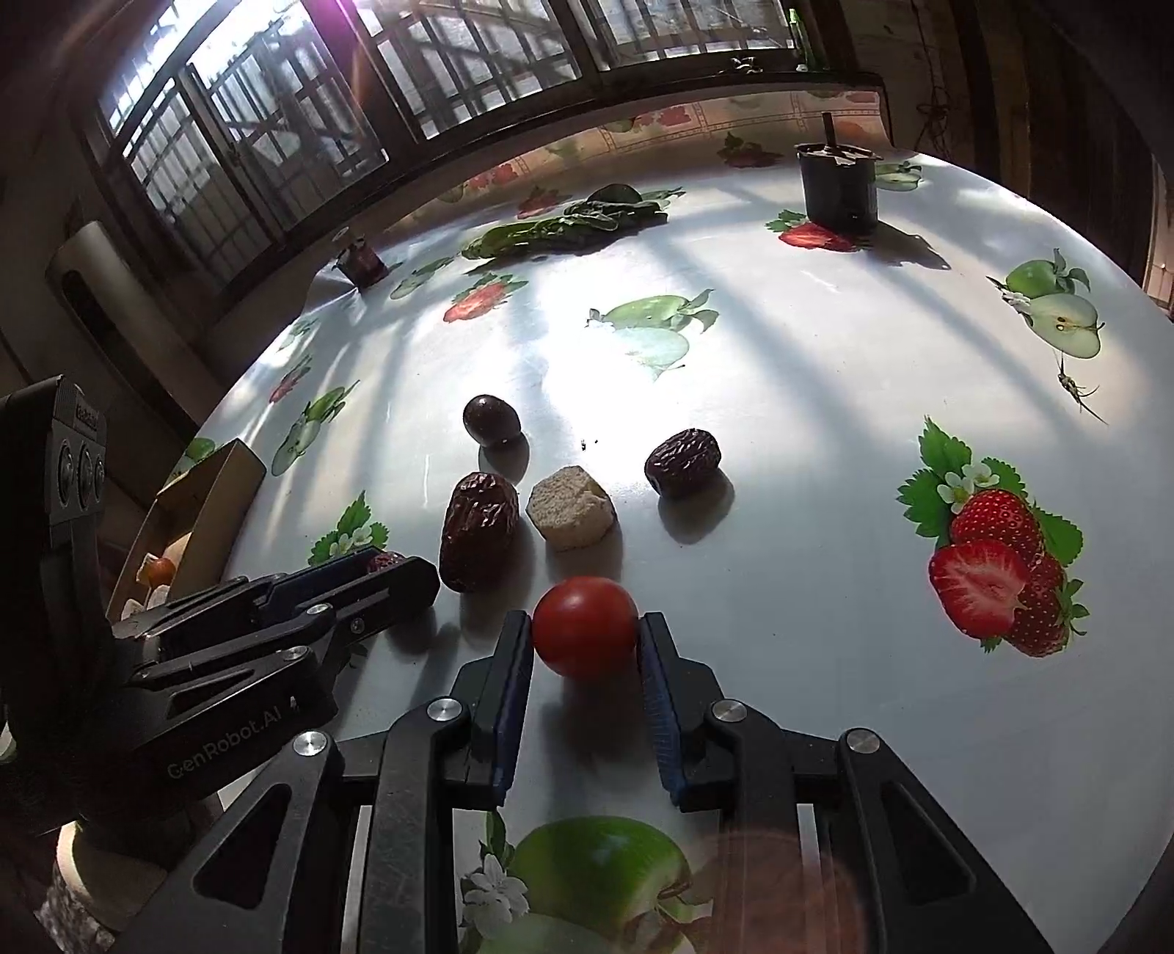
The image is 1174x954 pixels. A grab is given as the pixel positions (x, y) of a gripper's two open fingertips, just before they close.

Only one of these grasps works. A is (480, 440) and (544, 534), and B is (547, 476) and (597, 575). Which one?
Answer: B

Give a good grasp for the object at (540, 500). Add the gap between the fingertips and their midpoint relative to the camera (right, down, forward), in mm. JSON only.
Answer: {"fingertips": [[551, 456], [630, 586]], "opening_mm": 70, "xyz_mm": [2, 2, 159]}

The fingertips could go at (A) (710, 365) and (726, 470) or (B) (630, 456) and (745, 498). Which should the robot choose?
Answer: B

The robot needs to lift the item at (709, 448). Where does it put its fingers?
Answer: [[684, 408], [685, 557]]

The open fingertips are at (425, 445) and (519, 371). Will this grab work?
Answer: No

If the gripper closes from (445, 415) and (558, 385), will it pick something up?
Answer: No

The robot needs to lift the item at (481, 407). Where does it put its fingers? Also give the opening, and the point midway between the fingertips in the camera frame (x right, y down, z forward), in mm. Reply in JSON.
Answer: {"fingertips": [[441, 448], [564, 417]], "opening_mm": 65, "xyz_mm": [-37, -33, 201]}

